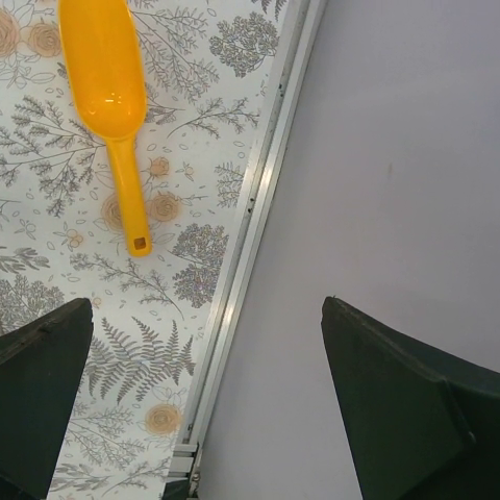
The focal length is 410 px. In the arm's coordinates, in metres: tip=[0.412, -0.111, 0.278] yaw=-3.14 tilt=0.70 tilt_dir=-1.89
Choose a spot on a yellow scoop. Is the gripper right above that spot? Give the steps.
Yellow scoop: at (104, 70)
Going straight down, the gripper lands at: (142, 222)
Gap right in the picture ≈ -0.028 m
Gap up in the picture ≈ 0.126 m
Picture right, in the arm's axes = (cos(yaw), sin(yaw)) = (cos(-3.14), sin(-3.14)) = (-1.000, -0.002)
Picture up, in the arm's axes = (-sin(yaw), cos(yaw)) = (0.002, -1.000)
Move = gap right * picture right + gap up * picture up = -0.028 * (-1.000, -0.002) + 0.126 * (0.002, -1.000) = (0.028, -0.126) m
Target = tip + move = (0.412, -0.111) + (0.028, -0.126) = (0.440, -0.237) m
Length of the move = sqrt(0.028^2 + (-0.126)^2) = 0.129 m
Lined up (within 0.02 m)? 0.129 >= 0.02, so no
